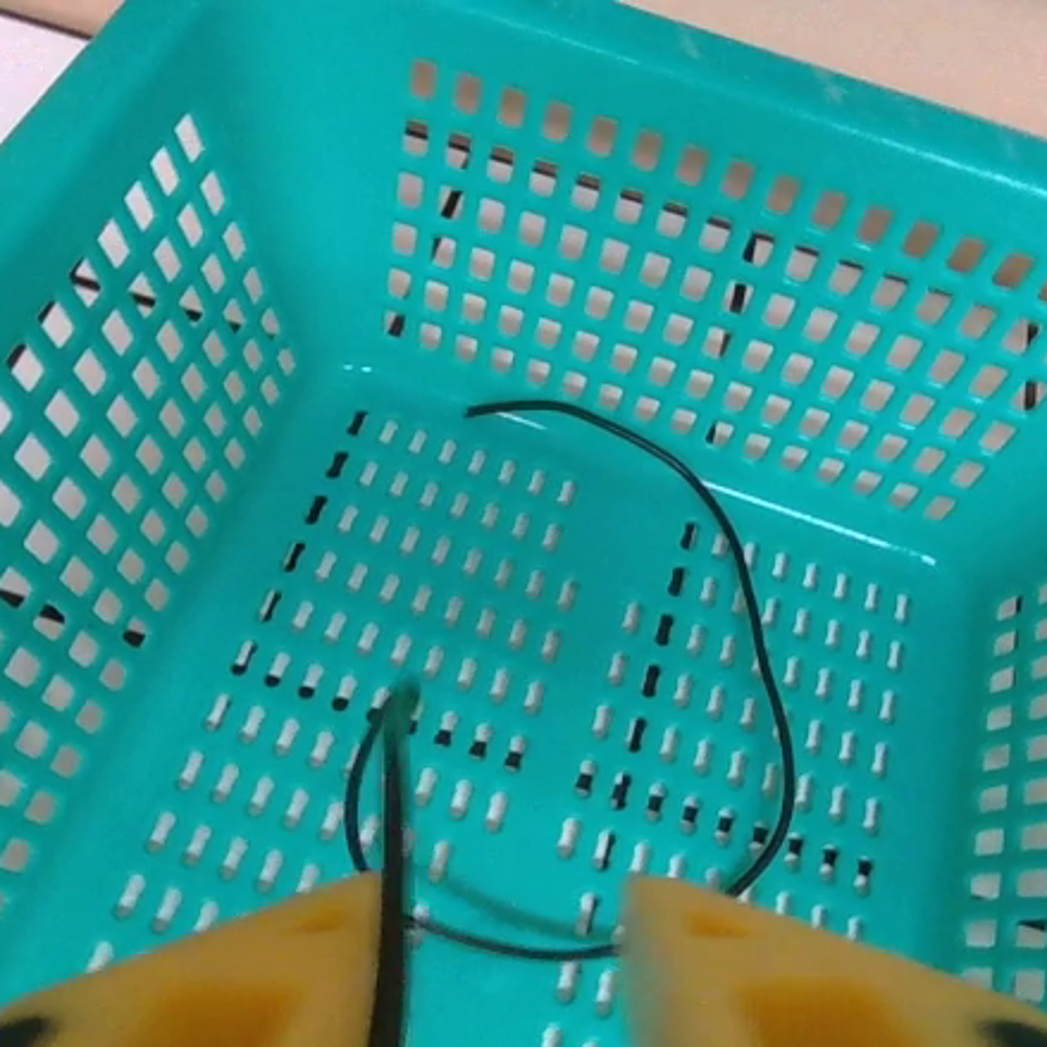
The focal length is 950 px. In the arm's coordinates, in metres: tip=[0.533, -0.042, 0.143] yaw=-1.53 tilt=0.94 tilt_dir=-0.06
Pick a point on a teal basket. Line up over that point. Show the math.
Teal basket: at (53, 478)
Going straight down, the gripper lands at: (428, 996)
Gap right in the image: about -0.080 m
Gap up in the image: about 0.087 m
Image right, in the arm's axes = (cos(yaw), sin(yaw)) = (cos(-1.53), sin(-1.53)) = (0.041, -0.999)
Image up, in the arm's axes = (-sin(yaw), cos(yaw)) = (0.999, 0.041)
Move = gap right * image right + gap up * image up = -0.080 * (0.041, -0.999) + 0.087 * (0.999, 0.041) = (0.084, 0.083) m
New position = tip + move = (0.533, -0.042) + (0.084, 0.083) = (0.617, 0.041) m
Distance to move = sqrt(0.084^2 + 0.083^2) = 0.118 m
Lined up before the move (within 0.02 m)? 0.118 >= 0.02, so no
